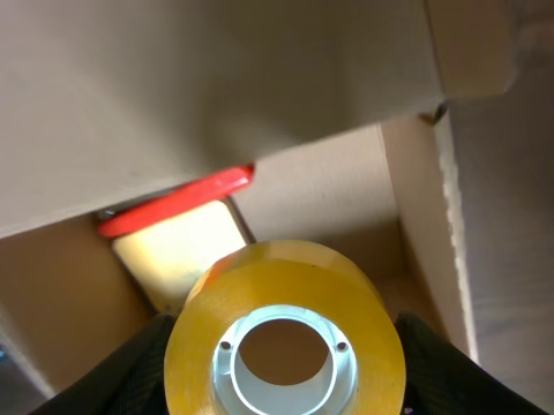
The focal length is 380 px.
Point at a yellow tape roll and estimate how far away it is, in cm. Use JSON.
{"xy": [286, 280], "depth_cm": 7.9}
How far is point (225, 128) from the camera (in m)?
0.121
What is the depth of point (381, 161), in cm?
22.4
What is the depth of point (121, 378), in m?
0.062
